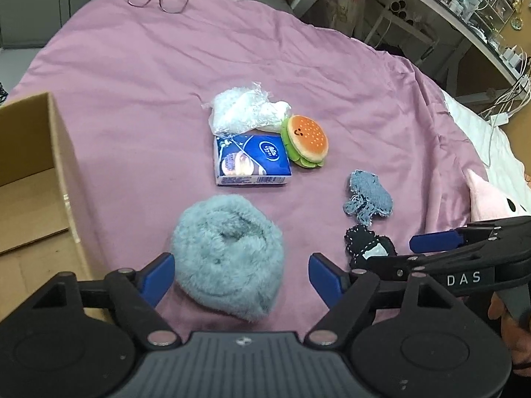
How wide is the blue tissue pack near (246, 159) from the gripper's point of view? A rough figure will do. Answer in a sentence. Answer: The width across the blue tissue pack near (246, 159) works out to 8 cm.
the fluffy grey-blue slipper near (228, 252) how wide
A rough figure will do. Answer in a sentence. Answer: From the image, the width of the fluffy grey-blue slipper near (228, 252) is estimated at 8 cm.
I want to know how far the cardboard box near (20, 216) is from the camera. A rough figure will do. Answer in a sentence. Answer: The image puts the cardboard box near (20, 216) at a depth of 19 cm.
